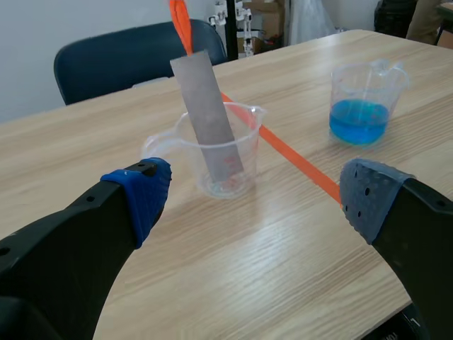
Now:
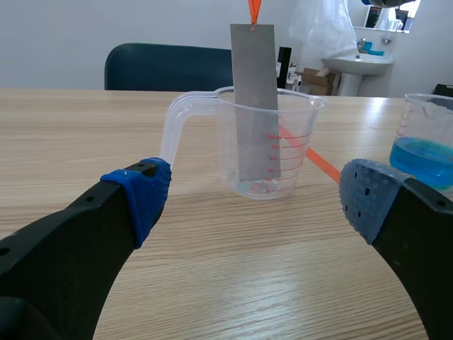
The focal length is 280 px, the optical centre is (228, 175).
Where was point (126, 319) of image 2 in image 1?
[165, 317]
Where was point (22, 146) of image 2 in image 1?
[26, 199]
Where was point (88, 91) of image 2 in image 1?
[51, 113]
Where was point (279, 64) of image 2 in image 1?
[225, 2]
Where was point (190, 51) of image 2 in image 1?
[132, 36]
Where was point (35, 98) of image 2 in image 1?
[7, 138]
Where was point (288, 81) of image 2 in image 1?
[238, 18]
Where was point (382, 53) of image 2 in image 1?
out of view
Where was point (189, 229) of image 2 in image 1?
[186, 239]
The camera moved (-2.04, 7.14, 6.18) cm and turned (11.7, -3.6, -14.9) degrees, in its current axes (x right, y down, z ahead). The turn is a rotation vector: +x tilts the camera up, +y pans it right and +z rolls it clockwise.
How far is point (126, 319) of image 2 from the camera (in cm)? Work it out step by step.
Same point in image 1: (165, 317)
Lens distortion: small
With the camera's turn undone = (165, 317) rotated by (-11.7, 3.6, 14.9) degrees = (130, 372)
Disparity in y = 372 - 319 = 53 px
Pixels from centre = 372 - 175 = 197 px
Depth = (focal length * move down - pixels from centre * move ahead) / disparity = (280 * 7.14 - 197 * 6.18) / 53 = (1999.2 - 1217.46) / 53 = 781.74 / 53 = 14.7 cm
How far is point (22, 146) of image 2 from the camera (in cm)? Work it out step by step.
Same point in image 1: (26, 199)
Lens distortion: small
With the camera's turn undone = (26, 199) rotated by (-11.7, 3.6, 14.9) degrees = (41, 205)
Disparity in y = 205 - 146 = 59 px
Pixels from centre = 205 - 175 = 30 px
Depth = (focal length * move down - pixels from centre * move ahead) / disparity = (280 * 7.14 - 30 * 6.18) / 59 = (1999.2 - 185.4) / 59 = 1813.8 / 59 = 30.7 cm
